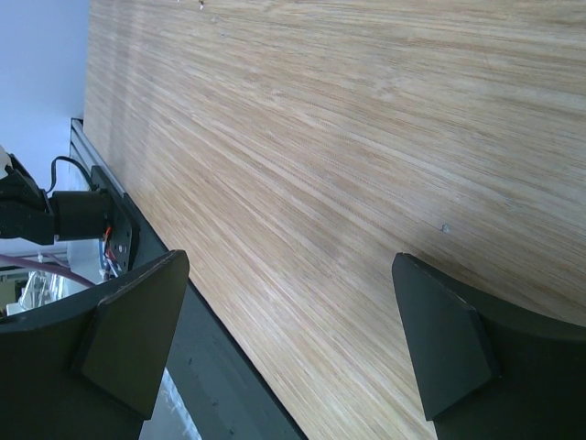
* **3D dist the surface at (x=509, y=147) to the surface at (x=119, y=298) (centimetres):** 12.9
* **extra camera distance the surface at (x=408, y=126) compared to the surface at (x=114, y=412) (centimetres):** 5.4
* **larger camera distance the surface at (x=509, y=147) or the surface at (x=119, y=298):** surface at (x=509, y=147)
* **deeper object, the surface at (x=423, y=365) vs the surface at (x=91, y=103):** surface at (x=91, y=103)
* **the surface at (x=71, y=93) range from camera (centimetres):** 64.7
